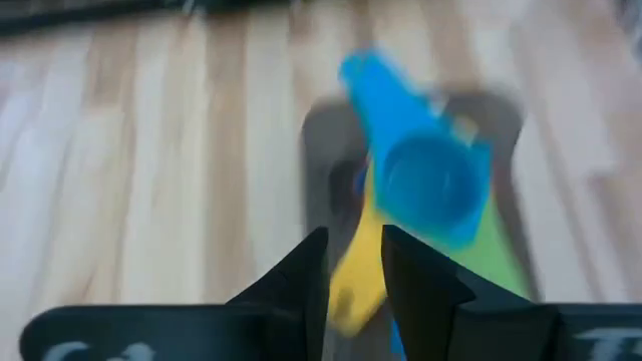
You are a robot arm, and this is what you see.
Which object lies further away from the lens, point 462,279 or point 589,93? point 589,93
How far away does point 298,139 sit from the point where this was shot? Answer in inches. 11.6 in
Depth check: which is nearer the camera, point 364,31 or point 510,277? point 510,277
I want to know how far point 529,217 is from the camera. Answer in inches. 9.9 in
Check: point 574,300 nearer than 4 in to camera? True or false? false
Between point 574,300 and point 364,31, how far is it? Answer in inches. 11.4 in
How far would I have to move to get from point 589,93 to point 298,139 in a straight line? Answer in inches. 10.1 in
